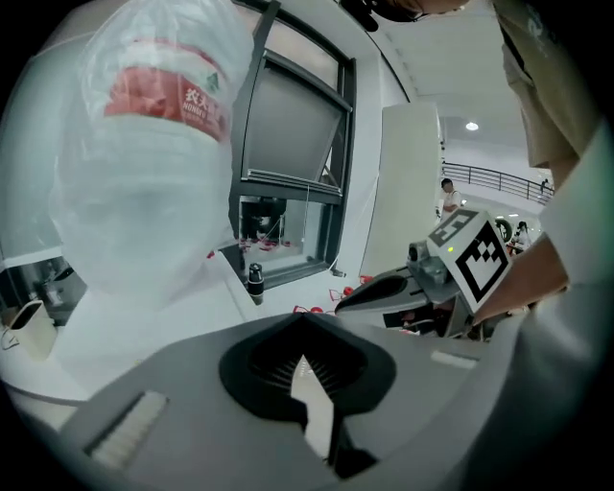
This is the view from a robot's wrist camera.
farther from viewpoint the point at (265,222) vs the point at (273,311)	The point at (265,222)
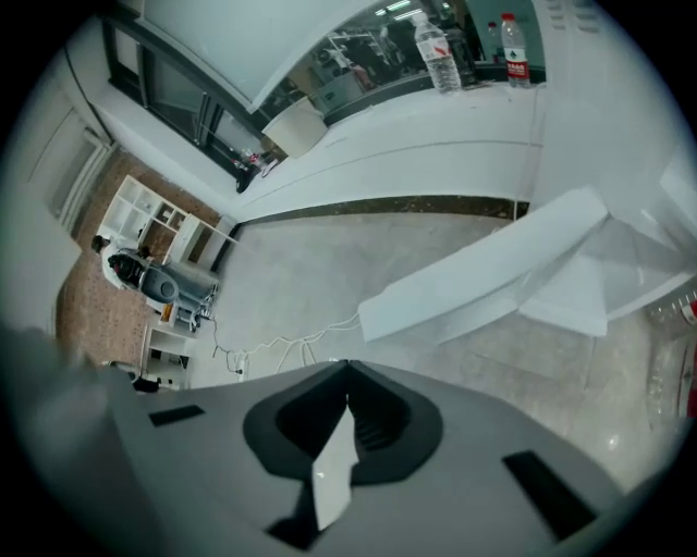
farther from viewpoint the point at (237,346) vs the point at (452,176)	The point at (237,346)
